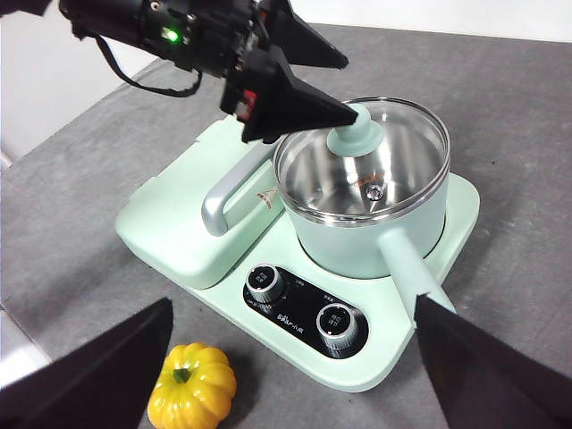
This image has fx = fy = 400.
In the gripper's frame of reference, is the knob seen at (336, 323) up or down from the jaws' axis, and how much? Answer in centimetres. -> According to the wrist camera, the knob seen at (336, 323) sits relative to the claw's center line at 13.8cm down.
How far must the fingertips go to be at the lid seen at (362, 173)? Answer in centimetres. -> Measured at the fingertips, my distance to the lid seen at (362, 173) is 25.0cm.
Tell me the along-axis distance from the gripper's tips to the knob seen at (336, 323). Answer in centimetres. -> The approach depth from the fingertips to the knob seen at (336, 323) is about 17.8cm.
From the jaws, how far left or right is the knob seen at (336, 323)? Answer in centimetres. -> The left/right gap between the gripper fingers and the knob seen at (336, 323) measures 3.6cm right.
